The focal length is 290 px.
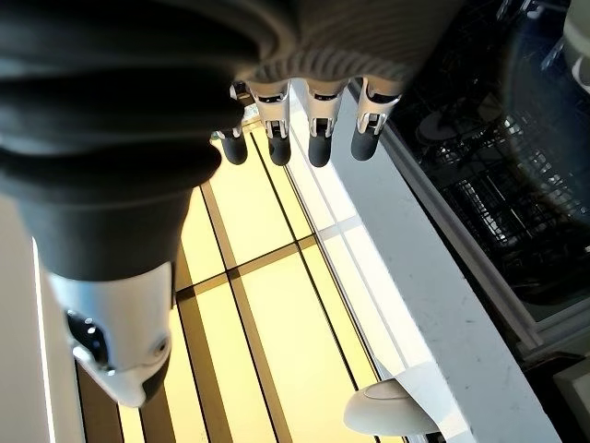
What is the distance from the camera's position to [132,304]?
81 mm

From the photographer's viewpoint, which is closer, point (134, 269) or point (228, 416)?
point (134, 269)

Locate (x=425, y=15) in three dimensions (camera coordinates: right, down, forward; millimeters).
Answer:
(35, -53, 70)

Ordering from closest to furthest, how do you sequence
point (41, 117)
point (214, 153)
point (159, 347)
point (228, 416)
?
point (41, 117) < point (214, 153) < point (159, 347) < point (228, 416)

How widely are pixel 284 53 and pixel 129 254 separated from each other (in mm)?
63

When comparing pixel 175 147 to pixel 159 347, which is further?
pixel 159 347

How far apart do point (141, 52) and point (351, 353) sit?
3.214 ft

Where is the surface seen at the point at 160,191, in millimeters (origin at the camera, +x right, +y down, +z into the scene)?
(-27, -10, 66)

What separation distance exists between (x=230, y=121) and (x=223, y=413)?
101.7 centimetres

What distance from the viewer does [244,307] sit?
98.1 centimetres

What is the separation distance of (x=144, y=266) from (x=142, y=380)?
0.151ft

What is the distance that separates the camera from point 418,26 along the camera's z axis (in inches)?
2.83

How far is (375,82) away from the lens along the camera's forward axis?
103 mm

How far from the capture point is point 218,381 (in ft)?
3.030

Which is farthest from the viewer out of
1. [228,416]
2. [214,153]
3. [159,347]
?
[228,416]

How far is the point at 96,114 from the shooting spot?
0.178 feet

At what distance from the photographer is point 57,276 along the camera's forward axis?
0.242 ft

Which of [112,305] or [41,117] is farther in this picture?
[112,305]

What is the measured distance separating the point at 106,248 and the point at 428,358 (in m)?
0.157

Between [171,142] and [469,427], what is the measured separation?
0.168 meters

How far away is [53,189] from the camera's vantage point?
57 mm

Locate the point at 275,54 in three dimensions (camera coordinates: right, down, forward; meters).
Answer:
(-0.001, -0.043, 0.070)

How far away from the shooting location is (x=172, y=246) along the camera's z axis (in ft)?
0.266
